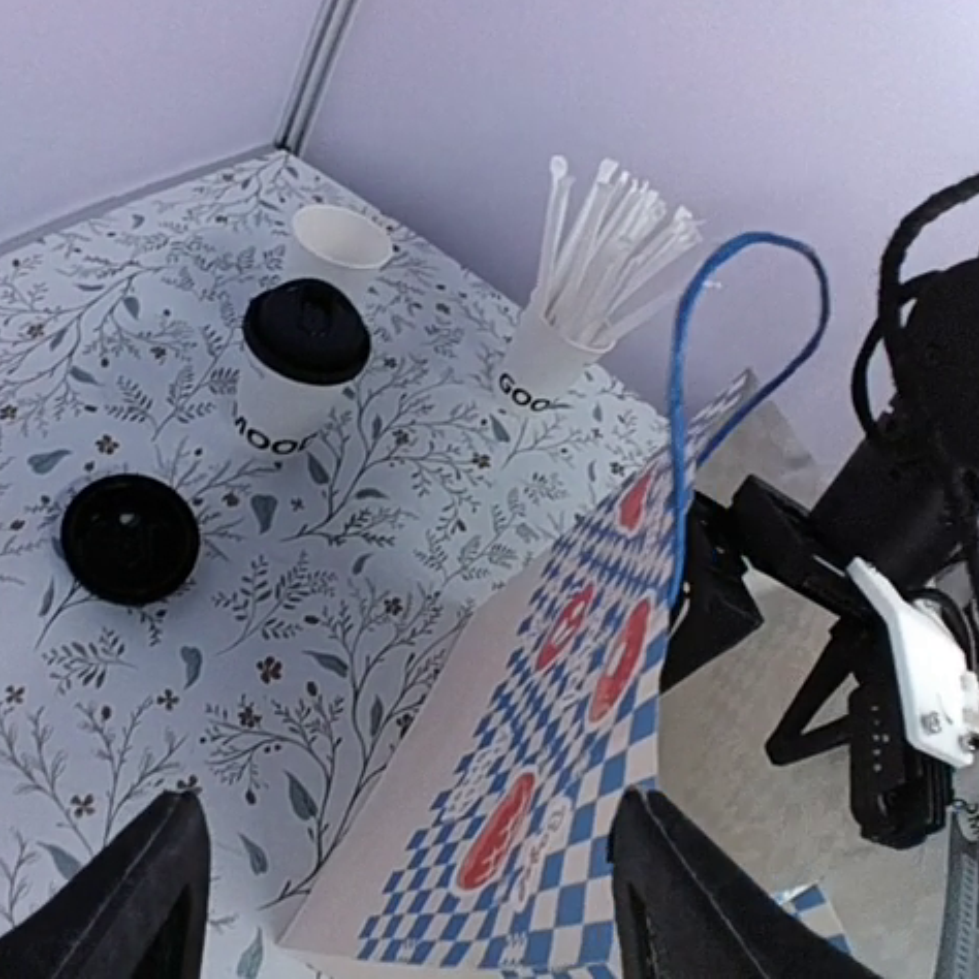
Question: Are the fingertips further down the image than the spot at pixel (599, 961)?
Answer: No

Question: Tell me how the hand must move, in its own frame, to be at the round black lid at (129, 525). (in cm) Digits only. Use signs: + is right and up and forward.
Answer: (-18.6, -13.2, 31.8)

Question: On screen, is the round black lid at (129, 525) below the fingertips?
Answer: No

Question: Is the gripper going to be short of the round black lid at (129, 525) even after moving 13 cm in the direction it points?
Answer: Yes

